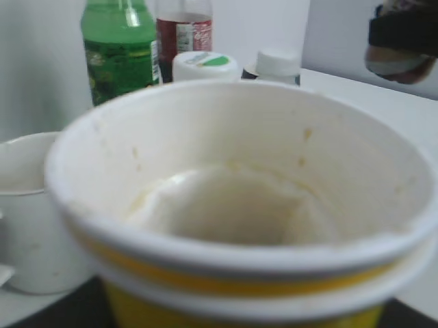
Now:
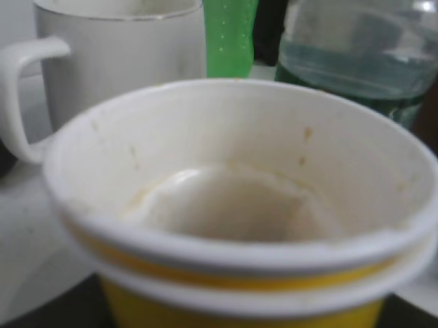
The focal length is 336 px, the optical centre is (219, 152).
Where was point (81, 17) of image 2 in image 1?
[10, 198]
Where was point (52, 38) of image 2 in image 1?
out of view
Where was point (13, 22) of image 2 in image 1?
out of view
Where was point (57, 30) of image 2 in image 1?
out of view
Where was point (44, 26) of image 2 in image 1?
out of view
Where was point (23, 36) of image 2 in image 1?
out of view
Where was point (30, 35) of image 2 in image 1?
out of view
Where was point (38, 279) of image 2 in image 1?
out of view
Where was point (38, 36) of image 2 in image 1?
out of view
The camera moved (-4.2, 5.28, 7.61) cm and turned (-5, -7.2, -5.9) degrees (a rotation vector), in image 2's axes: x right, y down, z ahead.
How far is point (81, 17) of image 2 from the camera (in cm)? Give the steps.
In image 1: (10, 198)
Lens distortion: small
Corrected for the turn = (10, 198) rotated by (5, 7.2, 5.9) degrees = (64, 148)
Shift in y = 148 - 17 = 131 px
Pixels from centre = 148 - 152 = -4 px
Depth = (focal length * move down - pixels from centre * move ahead) / shift = (336 * 5.28 - (-4) * 7.61) / 131 = (1774.08 - (-30.44)) / 131 = 1804.52 / 131 = 13.8 cm
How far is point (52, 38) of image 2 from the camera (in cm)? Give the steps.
In image 1: out of view, so can't triangulate
Estimated depth ~ 14.3 cm
